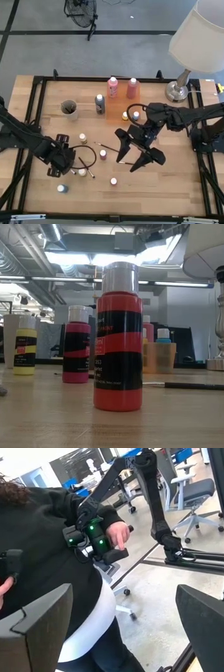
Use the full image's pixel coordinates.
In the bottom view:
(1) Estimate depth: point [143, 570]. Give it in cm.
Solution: Approximately 245.5 cm.
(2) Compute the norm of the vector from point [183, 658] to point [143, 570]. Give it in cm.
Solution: The distance is about 201.2 cm.
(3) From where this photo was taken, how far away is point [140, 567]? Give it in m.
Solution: Its depth is about 2.556 m.
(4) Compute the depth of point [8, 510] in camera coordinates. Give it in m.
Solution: 0.532 m.
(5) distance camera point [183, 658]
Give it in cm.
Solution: 45.7 cm, roughly.
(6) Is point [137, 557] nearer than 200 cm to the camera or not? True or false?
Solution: false
